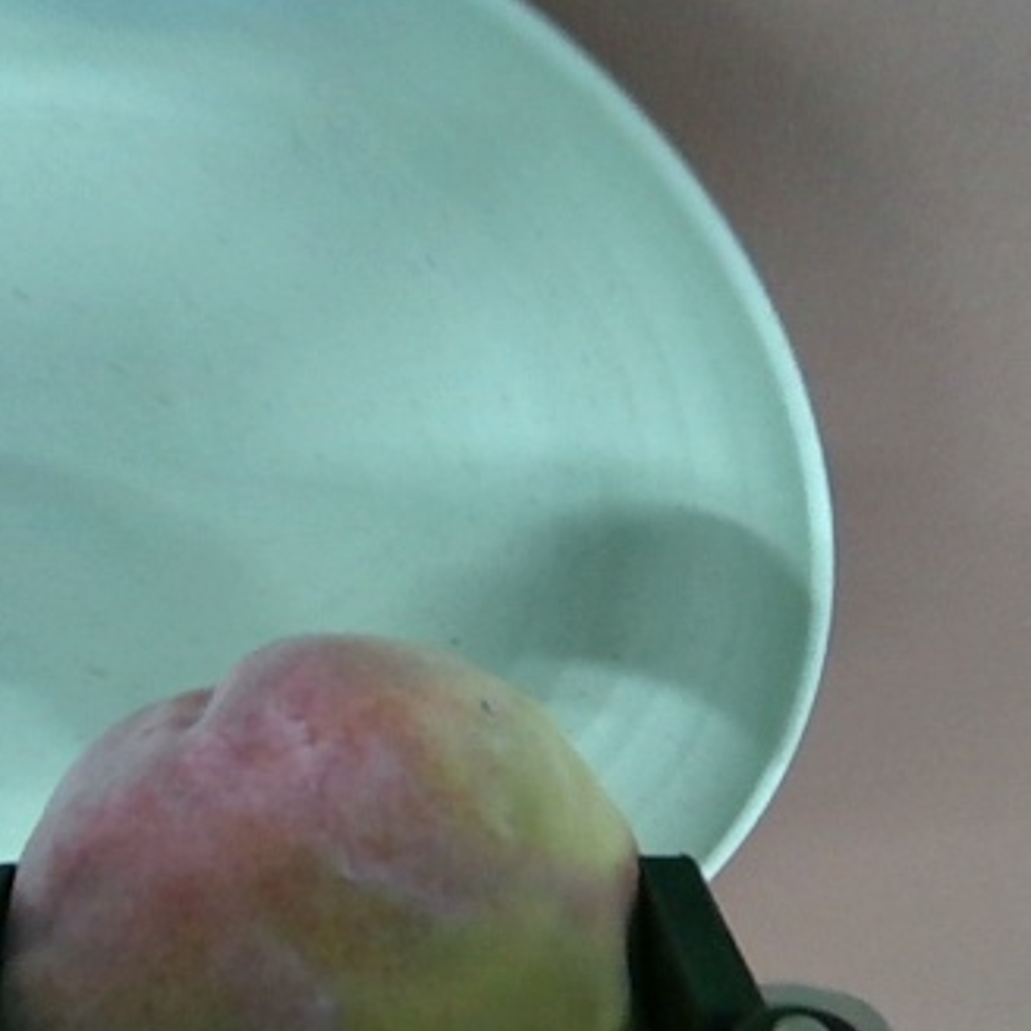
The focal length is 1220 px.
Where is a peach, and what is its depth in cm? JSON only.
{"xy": [319, 969], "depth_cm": 11.7}
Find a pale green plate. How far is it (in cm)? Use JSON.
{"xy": [11, 262], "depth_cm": 17.4}
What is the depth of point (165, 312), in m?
0.176
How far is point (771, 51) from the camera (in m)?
0.156
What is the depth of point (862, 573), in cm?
19.5
